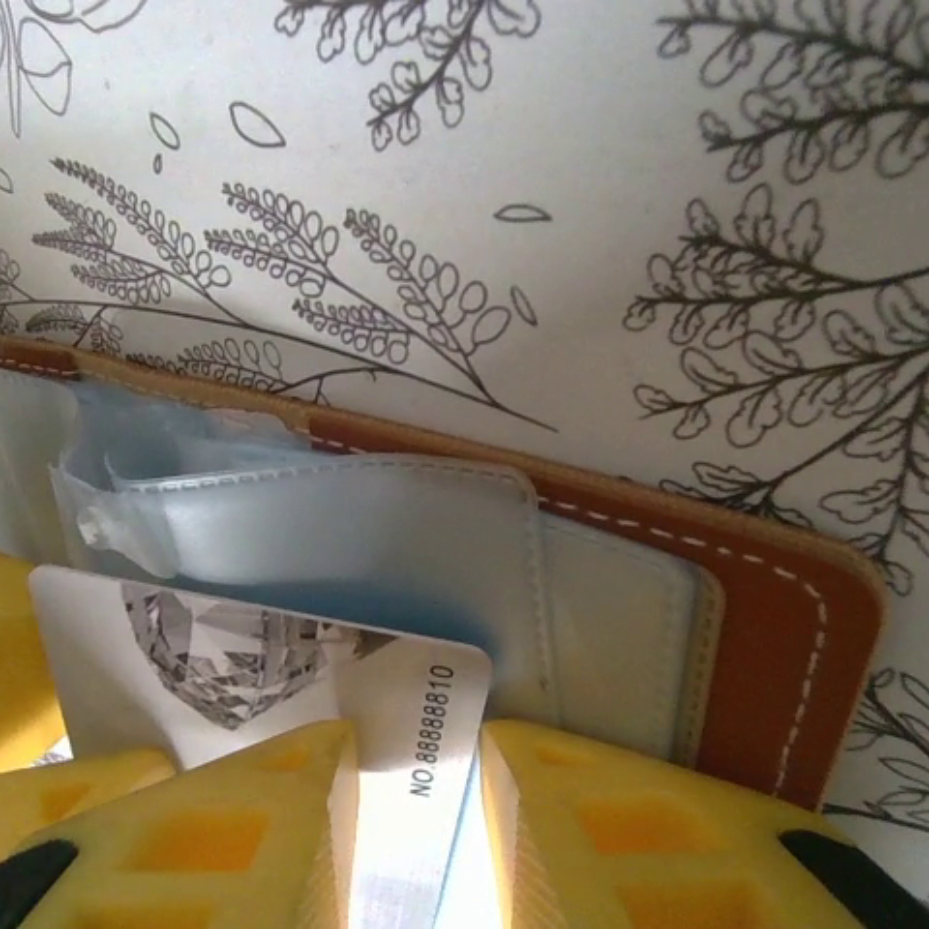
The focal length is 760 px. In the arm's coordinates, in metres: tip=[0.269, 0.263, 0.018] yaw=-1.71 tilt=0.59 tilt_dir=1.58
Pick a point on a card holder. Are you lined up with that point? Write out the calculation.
Card holder: pixel (771, 631)
Where the gripper would land: (425, 751)
Offset right in the picture ≈ 0.032 m
Offset up in the picture ≈ 0.032 m
Picture right, in the arm's axes = (cos(yaw), sin(yaw)) = (cos(-1.71), sin(-1.71)) = (-0.139, -0.990)
Picture up, in the arm's axes = (-sin(yaw), cos(yaw)) = (0.990, -0.139)
Move = offset right × picture right + offset up × picture up = 0.032 × (-0.139, -0.990) + 0.032 × (0.990, -0.139) = (0.027, -0.036) m
Target = tip + move = (0.269, 0.263) + (0.027, -0.036) = (0.296, 0.227) m
Distance to move = √(0.027² + (-0.036)²) = 0.045 m
Lined up (within 0.02 m)? 0.045 ≥ 0.02, so no
